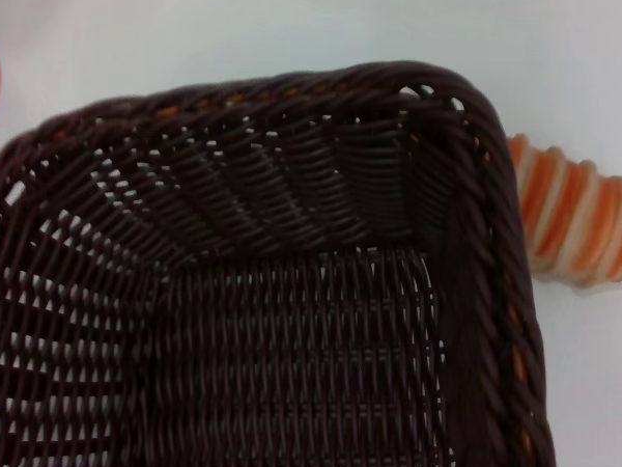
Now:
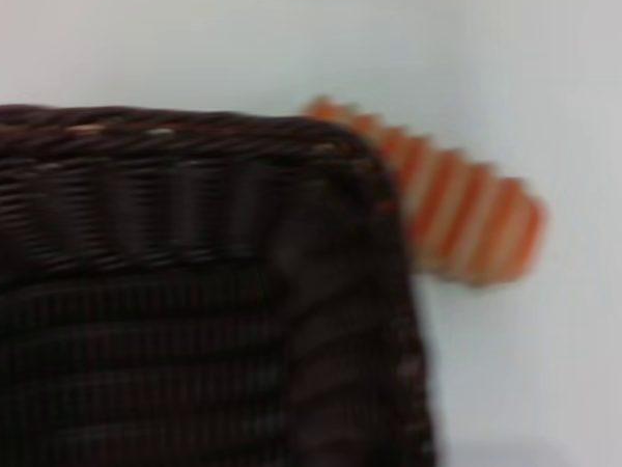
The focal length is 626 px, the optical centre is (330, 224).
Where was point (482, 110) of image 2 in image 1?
[605, 111]
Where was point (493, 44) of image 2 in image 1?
[616, 45]
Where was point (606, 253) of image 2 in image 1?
out of view
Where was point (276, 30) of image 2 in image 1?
[396, 39]
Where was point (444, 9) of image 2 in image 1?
[563, 13]
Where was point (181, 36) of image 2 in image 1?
[308, 48]
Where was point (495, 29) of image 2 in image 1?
[617, 30]
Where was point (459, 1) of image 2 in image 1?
[579, 4]
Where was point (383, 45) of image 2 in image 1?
[501, 49]
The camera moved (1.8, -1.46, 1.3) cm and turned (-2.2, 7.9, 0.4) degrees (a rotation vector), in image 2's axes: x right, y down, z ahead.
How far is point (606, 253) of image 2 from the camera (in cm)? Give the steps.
In image 1: out of view, so can't triangulate
Depth by eye ≈ 36.5 cm
